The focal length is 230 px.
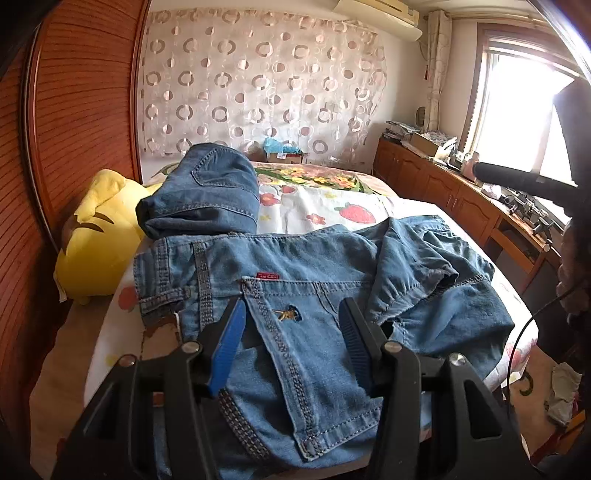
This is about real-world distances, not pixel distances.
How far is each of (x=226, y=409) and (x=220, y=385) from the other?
0.223 feet

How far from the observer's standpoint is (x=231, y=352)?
0.287 feet

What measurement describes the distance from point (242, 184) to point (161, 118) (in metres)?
1.942

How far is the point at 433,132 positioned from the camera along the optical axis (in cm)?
170.1

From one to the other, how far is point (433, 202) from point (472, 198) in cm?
40.4

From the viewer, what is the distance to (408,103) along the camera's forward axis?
191.1 centimetres

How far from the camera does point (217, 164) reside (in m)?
0.405

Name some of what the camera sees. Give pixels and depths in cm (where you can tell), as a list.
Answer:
- wooden wardrobe (74, 111)
- low cabinet (443, 185): 141.7 cm
- yellow plush toy (96, 236)
- bed sheet (332, 207): 44.3 cm

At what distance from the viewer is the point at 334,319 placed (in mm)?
187

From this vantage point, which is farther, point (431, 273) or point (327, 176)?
point (327, 176)

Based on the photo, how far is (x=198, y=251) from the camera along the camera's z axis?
0.205 meters

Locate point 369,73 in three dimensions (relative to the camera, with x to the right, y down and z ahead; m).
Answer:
(0.733, -1.667, 1.645)

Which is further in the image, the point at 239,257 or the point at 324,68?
the point at 324,68

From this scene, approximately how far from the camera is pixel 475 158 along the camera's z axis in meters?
1.280

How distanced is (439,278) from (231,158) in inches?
16.39

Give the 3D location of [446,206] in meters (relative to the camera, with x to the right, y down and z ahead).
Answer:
(1.152, -0.288, 1.416)

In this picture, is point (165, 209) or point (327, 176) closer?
point (165, 209)

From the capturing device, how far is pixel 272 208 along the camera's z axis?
401 millimetres
